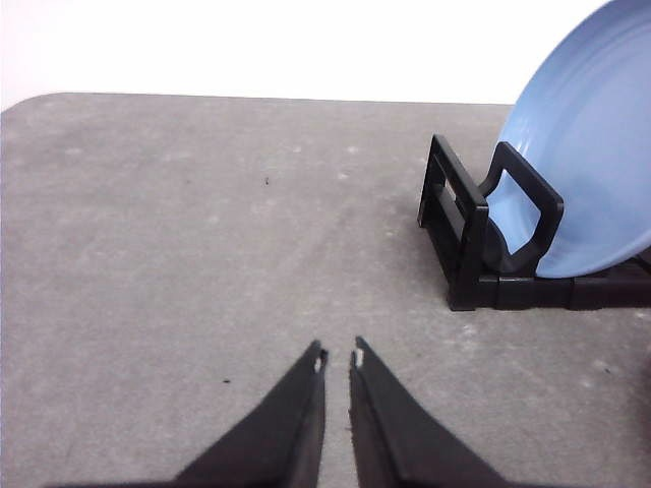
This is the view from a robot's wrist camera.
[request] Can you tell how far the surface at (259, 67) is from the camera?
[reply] 0.682 meters
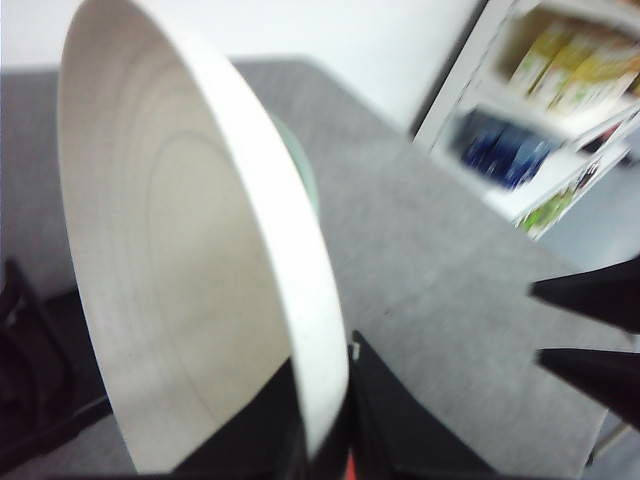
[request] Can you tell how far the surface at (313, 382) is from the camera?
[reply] 0.081 meters
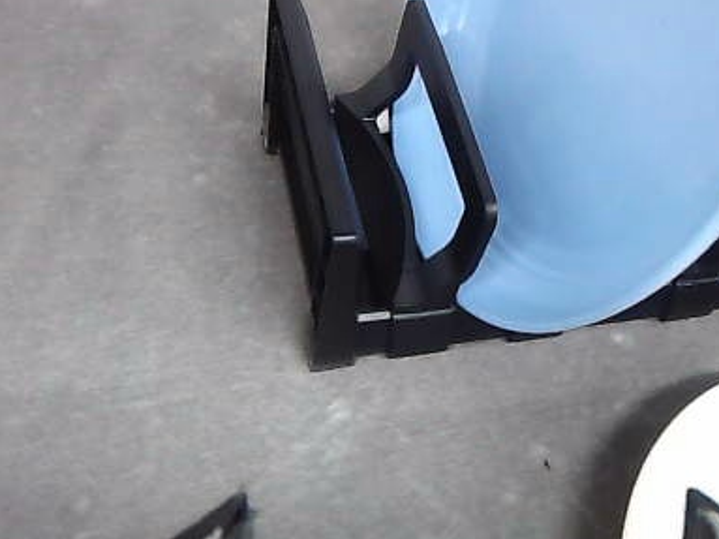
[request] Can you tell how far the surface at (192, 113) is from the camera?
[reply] 0.392 meters
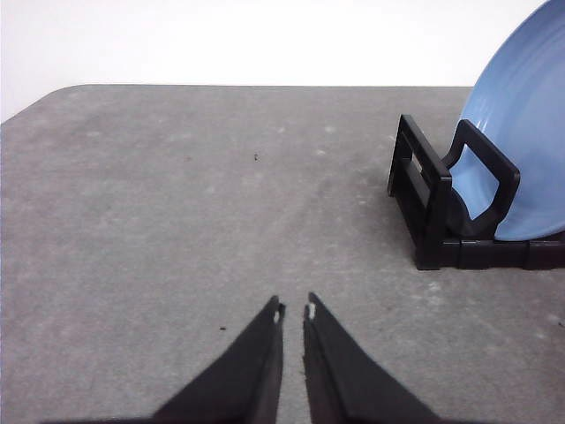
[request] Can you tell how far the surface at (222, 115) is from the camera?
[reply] 0.587 meters
